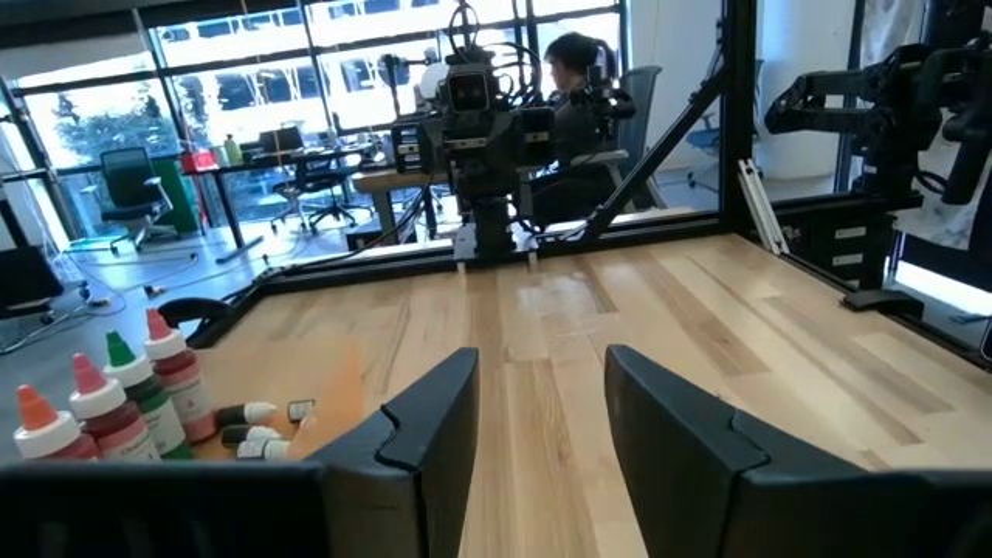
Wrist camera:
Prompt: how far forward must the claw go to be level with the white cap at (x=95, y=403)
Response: About 7.0 inches

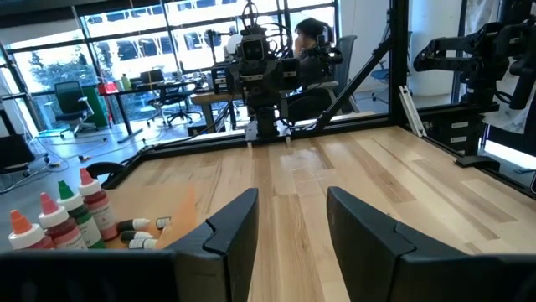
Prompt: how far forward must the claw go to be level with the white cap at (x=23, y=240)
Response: About 5.5 inches

